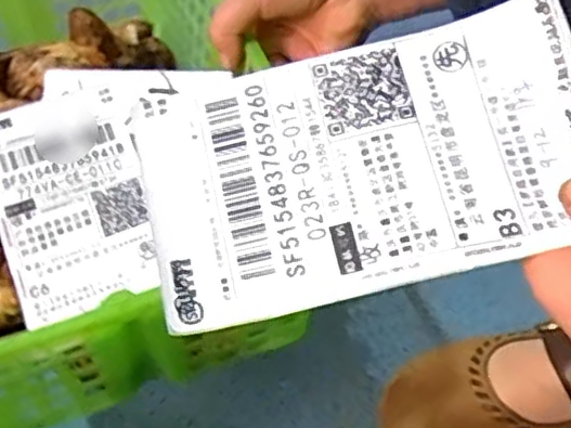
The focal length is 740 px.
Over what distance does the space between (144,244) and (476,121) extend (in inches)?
7.44

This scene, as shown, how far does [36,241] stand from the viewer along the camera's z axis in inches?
14.22

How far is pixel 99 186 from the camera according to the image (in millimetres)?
375

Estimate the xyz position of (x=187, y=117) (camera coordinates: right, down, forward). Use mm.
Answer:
(-30, -29, 226)

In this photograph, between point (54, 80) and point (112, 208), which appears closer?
point (112, 208)

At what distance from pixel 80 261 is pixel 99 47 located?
7.01 inches

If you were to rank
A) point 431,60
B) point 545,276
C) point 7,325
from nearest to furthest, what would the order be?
point 545,276
point 431,60
point 7,325

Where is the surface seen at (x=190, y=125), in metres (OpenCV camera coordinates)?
(-0.029, -0.027, 0.226)

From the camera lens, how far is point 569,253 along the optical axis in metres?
0.20

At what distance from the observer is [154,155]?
22.4 cm

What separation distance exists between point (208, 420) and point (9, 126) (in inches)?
9.57

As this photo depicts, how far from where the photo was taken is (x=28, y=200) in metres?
0.37

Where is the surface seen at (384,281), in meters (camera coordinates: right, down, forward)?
(0.027, 0.018, 0.202)

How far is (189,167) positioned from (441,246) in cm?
7.7

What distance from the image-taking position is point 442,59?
0.749 feet

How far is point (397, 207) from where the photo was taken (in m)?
0.21

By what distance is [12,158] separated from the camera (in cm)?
37.4

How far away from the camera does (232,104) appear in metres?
0.23

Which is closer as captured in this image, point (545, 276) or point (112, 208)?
point (545, 276)

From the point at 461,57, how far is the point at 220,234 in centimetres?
9.0

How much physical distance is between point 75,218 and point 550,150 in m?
0.23

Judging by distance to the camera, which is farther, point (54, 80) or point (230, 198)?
point (54, 80)

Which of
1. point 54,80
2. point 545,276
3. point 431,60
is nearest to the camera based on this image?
point 545,276
